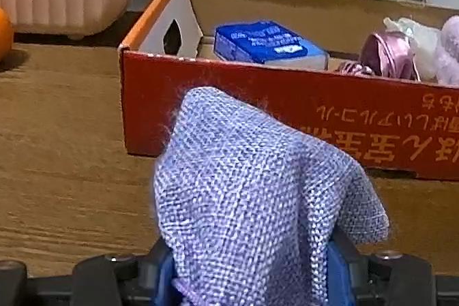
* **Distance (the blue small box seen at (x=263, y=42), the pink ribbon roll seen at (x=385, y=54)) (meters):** 0.089
